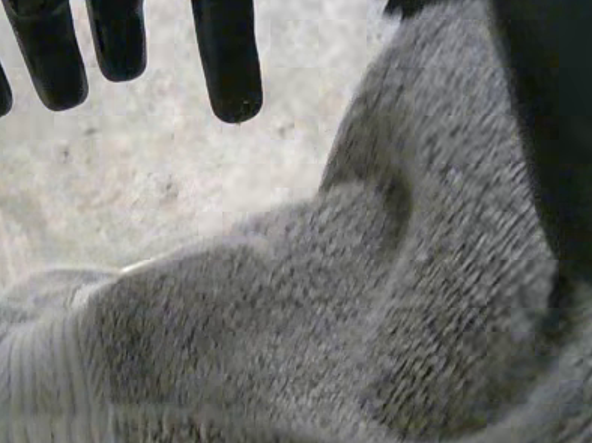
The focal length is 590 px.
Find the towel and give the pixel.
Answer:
(253, 418)

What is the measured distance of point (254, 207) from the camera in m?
0.817

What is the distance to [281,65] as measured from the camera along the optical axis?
848 mm

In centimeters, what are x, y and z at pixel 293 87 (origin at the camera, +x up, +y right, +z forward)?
(19.2, -0.5, 86.2)

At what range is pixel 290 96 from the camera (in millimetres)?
858

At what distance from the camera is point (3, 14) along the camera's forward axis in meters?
0.608

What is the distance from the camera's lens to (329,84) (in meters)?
0.905

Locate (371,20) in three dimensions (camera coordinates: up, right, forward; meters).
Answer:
(0.316, 0.116, 0.957)

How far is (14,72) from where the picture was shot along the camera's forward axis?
0.618 metres

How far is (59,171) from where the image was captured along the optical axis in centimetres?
64.8

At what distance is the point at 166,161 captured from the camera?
73.3 cm
